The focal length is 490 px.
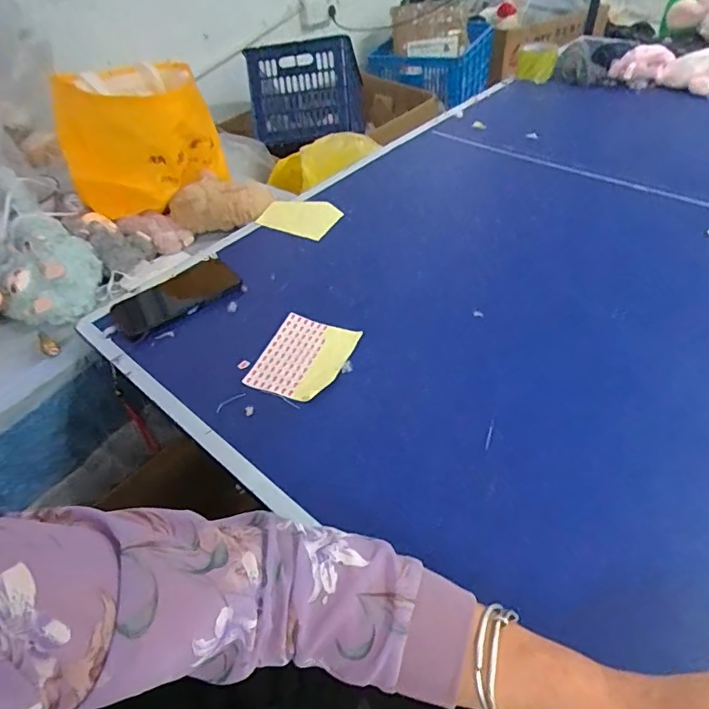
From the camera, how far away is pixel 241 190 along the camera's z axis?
2.566 ft

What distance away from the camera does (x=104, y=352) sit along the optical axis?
0.598 meters

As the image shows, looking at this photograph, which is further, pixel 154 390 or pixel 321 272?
pixel 321 272

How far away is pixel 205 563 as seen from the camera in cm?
29.4

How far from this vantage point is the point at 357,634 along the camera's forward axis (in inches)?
12.69

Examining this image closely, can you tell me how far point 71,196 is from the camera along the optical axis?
780 mm

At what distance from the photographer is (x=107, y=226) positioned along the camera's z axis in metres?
0.729

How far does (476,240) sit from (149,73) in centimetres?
57.0

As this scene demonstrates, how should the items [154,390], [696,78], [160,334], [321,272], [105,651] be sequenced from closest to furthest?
1. [105,651]
2. [154,390]
3. [160,334]
4. [321,272]
5. [696,78]

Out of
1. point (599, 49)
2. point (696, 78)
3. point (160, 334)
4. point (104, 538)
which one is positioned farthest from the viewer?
point (599, 49)

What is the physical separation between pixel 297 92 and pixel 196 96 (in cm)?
96.1

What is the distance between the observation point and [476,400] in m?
0.517

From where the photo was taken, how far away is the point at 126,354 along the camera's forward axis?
1.948ft

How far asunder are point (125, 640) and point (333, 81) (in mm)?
1613

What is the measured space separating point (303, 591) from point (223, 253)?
534 millimetres

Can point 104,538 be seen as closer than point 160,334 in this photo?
Yes

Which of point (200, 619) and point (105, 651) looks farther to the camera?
point (200, 619)

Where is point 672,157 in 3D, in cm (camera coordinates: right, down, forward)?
(62.2, -38.5, 96.6)

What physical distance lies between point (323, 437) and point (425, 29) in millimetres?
2052

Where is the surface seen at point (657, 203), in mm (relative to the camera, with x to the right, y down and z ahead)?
(446, -222, 727)

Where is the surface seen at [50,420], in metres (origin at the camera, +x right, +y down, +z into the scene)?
(-0.389, 0.084, 0.633)

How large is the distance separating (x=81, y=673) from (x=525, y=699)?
247 mm

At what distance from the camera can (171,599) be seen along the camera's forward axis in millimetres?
263
